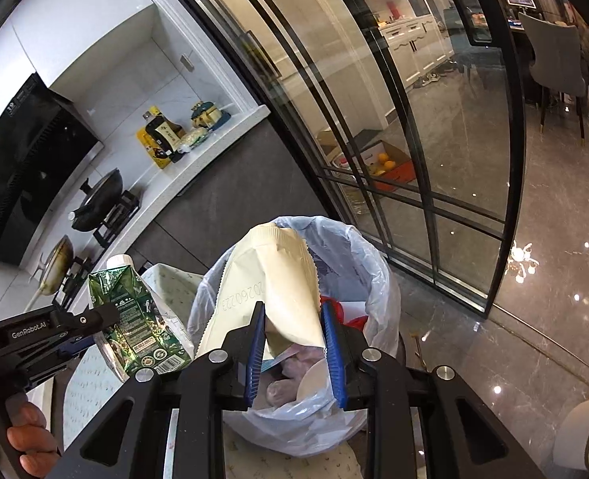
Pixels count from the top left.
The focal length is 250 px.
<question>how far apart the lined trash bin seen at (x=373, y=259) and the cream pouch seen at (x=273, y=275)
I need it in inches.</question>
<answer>5 inches.</answer>
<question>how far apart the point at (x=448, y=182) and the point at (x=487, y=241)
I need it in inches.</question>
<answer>8 inches.</answer>
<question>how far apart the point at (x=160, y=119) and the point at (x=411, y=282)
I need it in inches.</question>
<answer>50 inches.</answer>
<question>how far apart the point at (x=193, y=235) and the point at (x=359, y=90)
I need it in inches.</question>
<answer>26 inches.</answer>
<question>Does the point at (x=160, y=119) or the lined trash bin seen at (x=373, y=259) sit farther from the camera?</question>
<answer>The point at (x=160, y=119).</answer>
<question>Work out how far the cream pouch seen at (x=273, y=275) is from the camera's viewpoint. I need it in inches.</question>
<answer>5 inches.</answer>
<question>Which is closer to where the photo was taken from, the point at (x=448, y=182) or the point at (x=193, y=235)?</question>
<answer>The point at (x=448, y=182).</answer>
